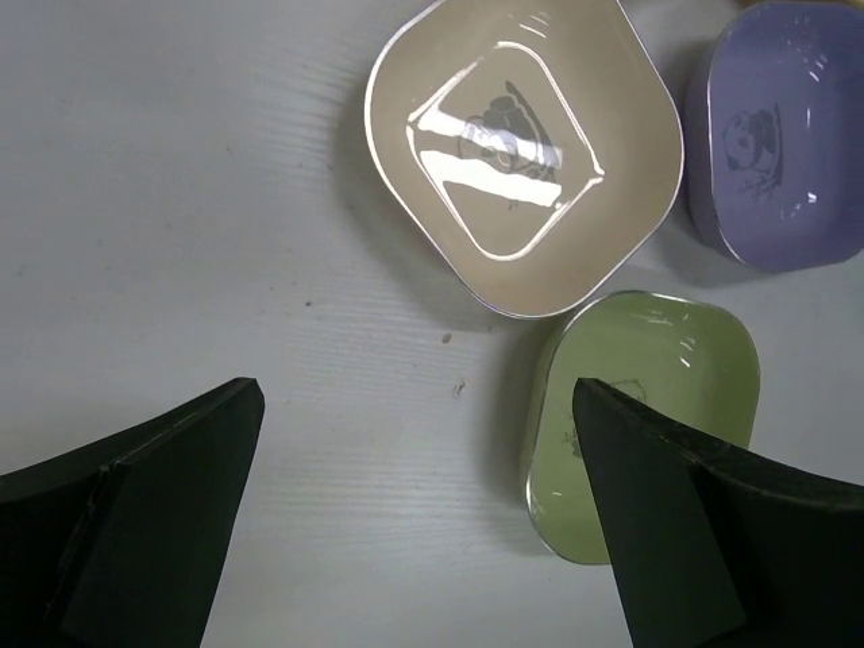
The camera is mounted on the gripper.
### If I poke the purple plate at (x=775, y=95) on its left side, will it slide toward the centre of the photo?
No

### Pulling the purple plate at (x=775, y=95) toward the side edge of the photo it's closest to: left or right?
Right

